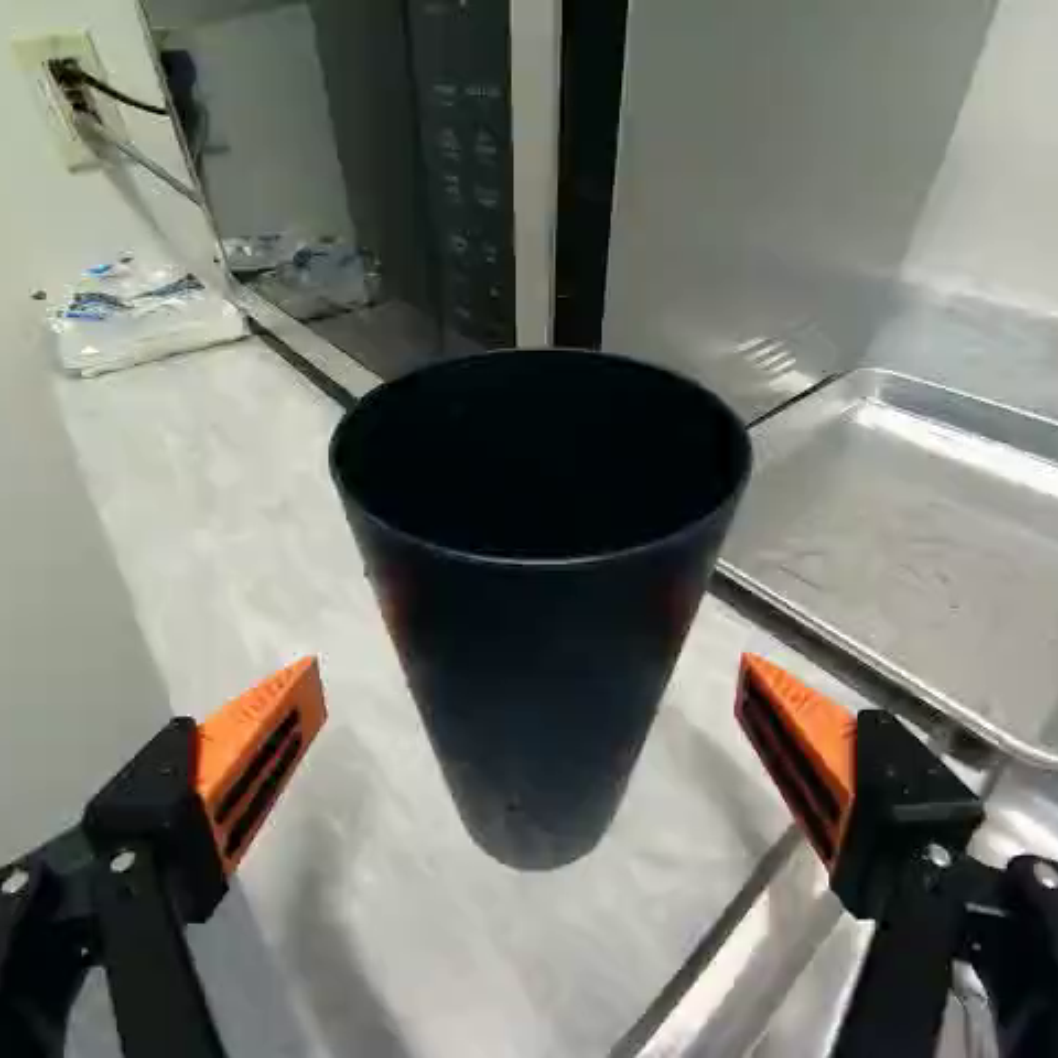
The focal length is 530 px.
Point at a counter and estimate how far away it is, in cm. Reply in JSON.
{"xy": [197, 497], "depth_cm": 38.2}
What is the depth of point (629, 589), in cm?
9.2
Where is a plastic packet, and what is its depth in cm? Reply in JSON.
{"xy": [142, 311], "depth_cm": 54.8}
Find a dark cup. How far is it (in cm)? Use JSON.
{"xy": [541, 598], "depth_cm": 9.0}
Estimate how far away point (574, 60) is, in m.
0.155
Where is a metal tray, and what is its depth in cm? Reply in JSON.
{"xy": [955, 530], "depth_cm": 33.5}
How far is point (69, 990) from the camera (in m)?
0.102
